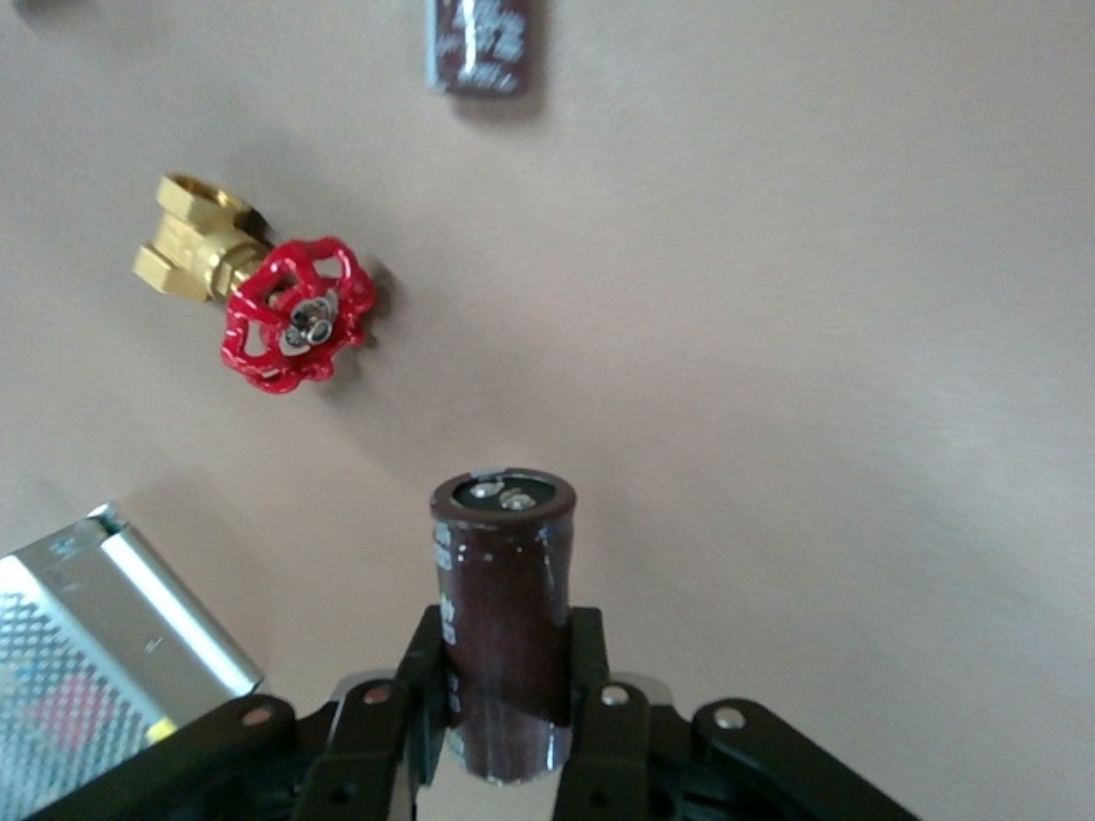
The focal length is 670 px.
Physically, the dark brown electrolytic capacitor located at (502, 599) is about 0.066 m in length.
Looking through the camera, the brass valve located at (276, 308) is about 0.185 m away.
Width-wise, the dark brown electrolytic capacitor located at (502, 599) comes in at 0.027 m.
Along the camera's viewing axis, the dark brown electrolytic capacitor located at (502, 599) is 0.129 m out.
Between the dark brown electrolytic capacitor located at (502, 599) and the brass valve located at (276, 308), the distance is 0.110 m.
